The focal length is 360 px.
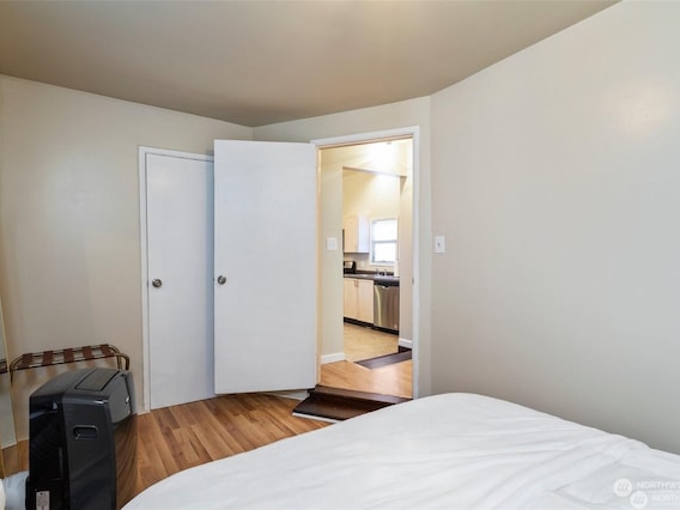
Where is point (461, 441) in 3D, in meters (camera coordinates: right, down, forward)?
(0.34, 0.53, 1.04)

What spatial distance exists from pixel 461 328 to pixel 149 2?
234 cm

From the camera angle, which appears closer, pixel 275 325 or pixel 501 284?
pixel 501 284

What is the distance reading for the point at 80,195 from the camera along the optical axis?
7.53ft

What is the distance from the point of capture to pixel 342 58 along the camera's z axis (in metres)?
1.95

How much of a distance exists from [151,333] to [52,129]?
1.49 metres

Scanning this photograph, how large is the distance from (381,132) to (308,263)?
43.7 inches

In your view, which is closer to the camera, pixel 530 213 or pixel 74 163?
pixel 530 213

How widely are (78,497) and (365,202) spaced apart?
505 cm

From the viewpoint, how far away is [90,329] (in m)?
2.34

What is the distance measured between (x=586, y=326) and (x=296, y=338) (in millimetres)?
1829

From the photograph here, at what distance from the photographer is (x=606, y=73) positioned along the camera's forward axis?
5.35 ft

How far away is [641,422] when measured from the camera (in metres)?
1.54

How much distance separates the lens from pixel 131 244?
2.49m

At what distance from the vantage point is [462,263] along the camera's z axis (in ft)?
7.47

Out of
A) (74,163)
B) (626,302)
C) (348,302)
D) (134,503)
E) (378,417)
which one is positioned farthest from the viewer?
(348,302)

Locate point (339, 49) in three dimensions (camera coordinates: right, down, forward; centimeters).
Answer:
(-1, -108, 187)

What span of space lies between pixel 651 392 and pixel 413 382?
1337 millimetres

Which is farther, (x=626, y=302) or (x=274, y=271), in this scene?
(x=274, y=271)

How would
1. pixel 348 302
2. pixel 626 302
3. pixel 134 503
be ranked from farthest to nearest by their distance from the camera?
pixel 348 302, pixel 626 302, pixel 134 503

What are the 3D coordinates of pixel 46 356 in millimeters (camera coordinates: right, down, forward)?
(-1800, 619, 2102)

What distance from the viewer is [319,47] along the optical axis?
1.85 metres

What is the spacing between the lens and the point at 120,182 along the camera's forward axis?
2442 millimetres
